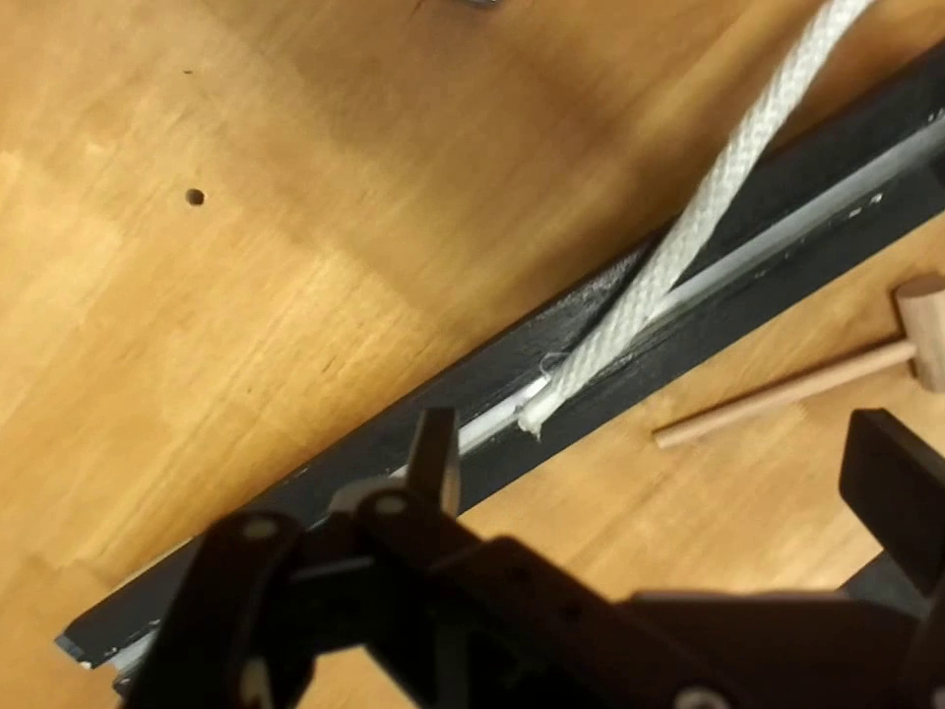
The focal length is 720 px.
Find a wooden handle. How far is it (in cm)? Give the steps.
Position in the image: (893, 353)
Edges: (655, 441), (914, 346)
Apparent span = √((914 - 655)² + (441 - 346)²) = 276 px
Real span ≈ 15.1 cm
Depth = focal length · real span / apparent span = 720 · 15.1 / 276 = 39.4 cm
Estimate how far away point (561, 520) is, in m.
0.445
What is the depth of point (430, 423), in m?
0.146
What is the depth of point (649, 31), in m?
0.361
